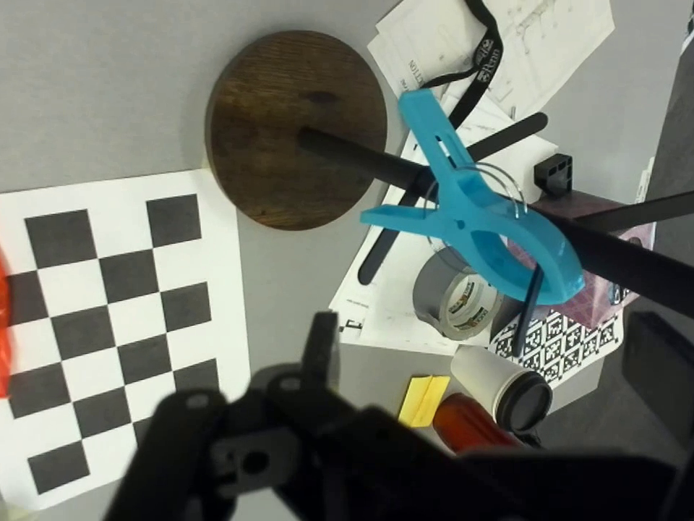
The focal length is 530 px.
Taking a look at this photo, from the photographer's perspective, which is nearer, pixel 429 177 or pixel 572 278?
pixel 572 278

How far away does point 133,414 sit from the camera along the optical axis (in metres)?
0.48

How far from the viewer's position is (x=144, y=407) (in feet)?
1.59

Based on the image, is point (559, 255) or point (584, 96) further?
point (584, 96)

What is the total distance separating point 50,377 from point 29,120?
19.8 cm

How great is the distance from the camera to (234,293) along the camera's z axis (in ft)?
1.61

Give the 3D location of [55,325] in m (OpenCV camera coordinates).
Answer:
(-0.222, 0.050, 0.420)

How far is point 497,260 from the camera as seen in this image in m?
0.24

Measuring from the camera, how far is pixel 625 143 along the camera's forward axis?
727 millimetres

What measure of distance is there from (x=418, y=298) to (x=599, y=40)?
0.38m

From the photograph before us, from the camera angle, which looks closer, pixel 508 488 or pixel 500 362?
pixel 508 488

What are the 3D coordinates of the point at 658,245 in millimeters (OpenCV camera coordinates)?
(1461, -70, 2416)

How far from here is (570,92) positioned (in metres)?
0.63

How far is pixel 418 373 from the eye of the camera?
668 millimetres

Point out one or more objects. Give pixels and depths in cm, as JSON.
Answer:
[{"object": "side rod", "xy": [525, 328], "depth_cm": 21.4}, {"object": "peg", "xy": [468, 210], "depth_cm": 24.3}]

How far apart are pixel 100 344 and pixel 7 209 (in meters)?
0.13

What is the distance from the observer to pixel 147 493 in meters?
0.09

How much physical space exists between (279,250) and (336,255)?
64mm
